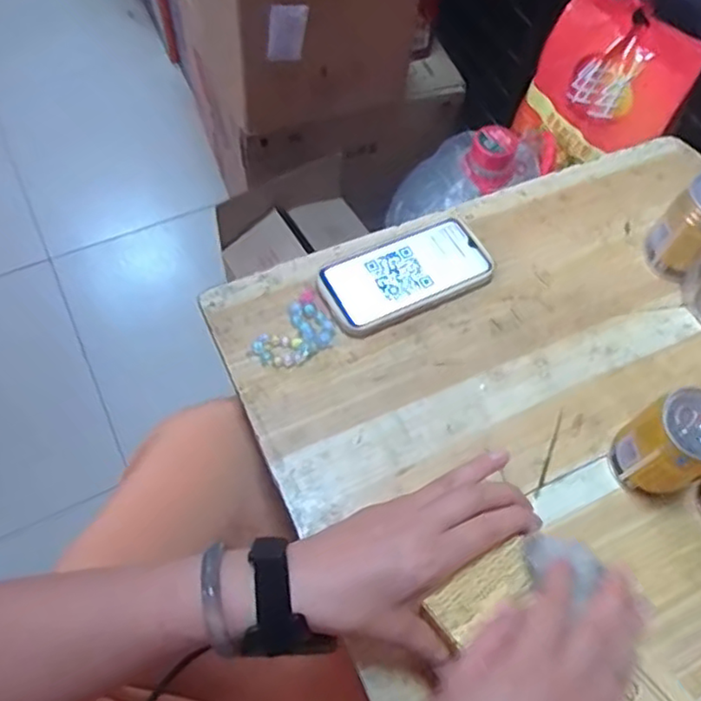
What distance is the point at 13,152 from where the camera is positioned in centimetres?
158.1

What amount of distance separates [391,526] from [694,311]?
0.413 meters

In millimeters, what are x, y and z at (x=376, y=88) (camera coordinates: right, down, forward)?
(40, -412, 1031)

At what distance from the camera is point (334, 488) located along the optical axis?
532 mm

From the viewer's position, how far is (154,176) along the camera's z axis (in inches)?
71.64

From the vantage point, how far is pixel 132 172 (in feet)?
5.845

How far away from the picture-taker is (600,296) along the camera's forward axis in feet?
2.112

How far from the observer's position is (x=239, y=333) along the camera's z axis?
59.3 centimetres

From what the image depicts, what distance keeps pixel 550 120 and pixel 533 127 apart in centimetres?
3.2

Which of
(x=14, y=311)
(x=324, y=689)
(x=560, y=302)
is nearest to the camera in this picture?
(x=560, y=302)

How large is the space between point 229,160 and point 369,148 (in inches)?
10.88

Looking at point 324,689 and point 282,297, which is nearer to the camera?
point 282,297

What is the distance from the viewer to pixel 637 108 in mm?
852

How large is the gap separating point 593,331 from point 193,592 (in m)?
0.435

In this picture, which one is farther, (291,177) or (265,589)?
(291,177)

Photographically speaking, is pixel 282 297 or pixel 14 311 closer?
pixel 282 297

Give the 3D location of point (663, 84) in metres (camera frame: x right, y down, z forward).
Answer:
(0.392, -0.333, 0.820)

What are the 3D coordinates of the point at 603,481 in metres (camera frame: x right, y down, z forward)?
(0.214, 0.111, 0.554)

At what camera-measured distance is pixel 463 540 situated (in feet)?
1.333

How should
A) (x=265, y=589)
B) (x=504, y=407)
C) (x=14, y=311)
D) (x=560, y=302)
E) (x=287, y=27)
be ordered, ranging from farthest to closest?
(x=14, y=311) → (x=287, y=27) → (x=560, y=302) → (x=504, y=407) → (x=265, y=589)

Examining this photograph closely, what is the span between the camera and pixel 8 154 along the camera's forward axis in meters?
1.585

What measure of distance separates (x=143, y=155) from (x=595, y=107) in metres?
1.258

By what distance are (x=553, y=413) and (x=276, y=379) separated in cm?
24.7
